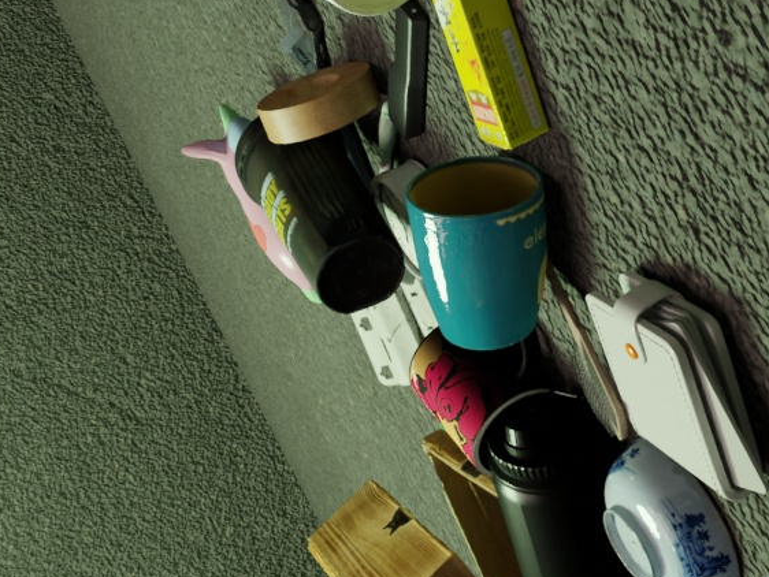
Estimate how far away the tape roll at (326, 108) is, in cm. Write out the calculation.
Edge pixels: (262, 125), (376, 82)
Real size parallel to the image plane ≈ 9.4 cm
Size in pixels = √((376 − 262)² + (125 − 82)²) = 122 px
Focal length ≈ 1260 px
Depth = focal length × real size ÷ size in pixels = 1260 × 9.4 ÷ 122 = 97.1 cm
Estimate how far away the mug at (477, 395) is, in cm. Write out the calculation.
Edge pixels: (439, 426), (539, 336)
Real size parallel to the image plane ≈ 10.0 cm
Size in pixels = √((539 − 439)² + (426 − 336)²) = 135 px
Depth = focal length × real size ÷ size in pixels = 1260 × 10.0 ÷ 135 = 93.3 cm
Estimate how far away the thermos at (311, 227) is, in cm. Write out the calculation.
Edge pixels: (258, 119), (362, 310)
Real size parallel to the image plane ≈ 17.4 cm
Size in pixels = √((362 − 258)² + (310 − 119)²) = 217 px
Depth = focal length × real size ÷ size in pixels = 1260 × 17.4 ÷ 217 = 101.0 cm
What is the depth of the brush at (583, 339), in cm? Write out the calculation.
Edge pixels: (547, 258), (628, 437)
Real size parallel to the image plane ≈ 12.3 cm
Size in pixels = √((628 − 547)² + (437 − 258)²) = 196 px
Depth = focal length × real size ÷ size in pixels = 1260 × 12.3 ÷ 196 = 79.1 cm
